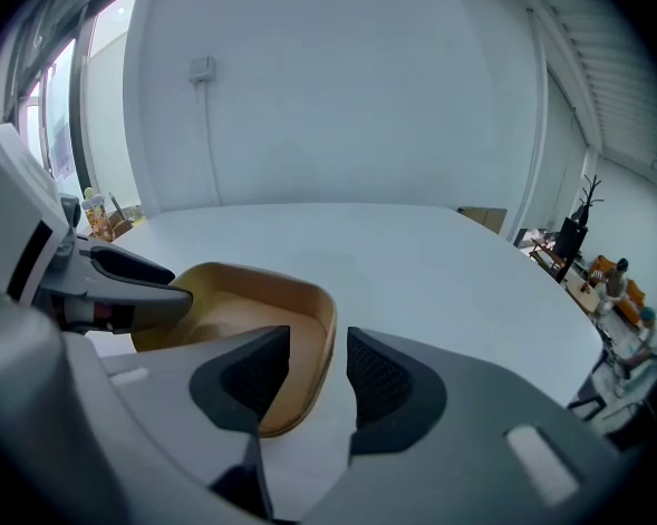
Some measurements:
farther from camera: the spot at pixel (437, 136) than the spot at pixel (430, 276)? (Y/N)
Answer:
Y.
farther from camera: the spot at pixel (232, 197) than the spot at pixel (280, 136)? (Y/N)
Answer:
Y.
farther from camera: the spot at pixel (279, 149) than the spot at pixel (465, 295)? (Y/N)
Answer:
Y.
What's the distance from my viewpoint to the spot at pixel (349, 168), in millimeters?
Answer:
552
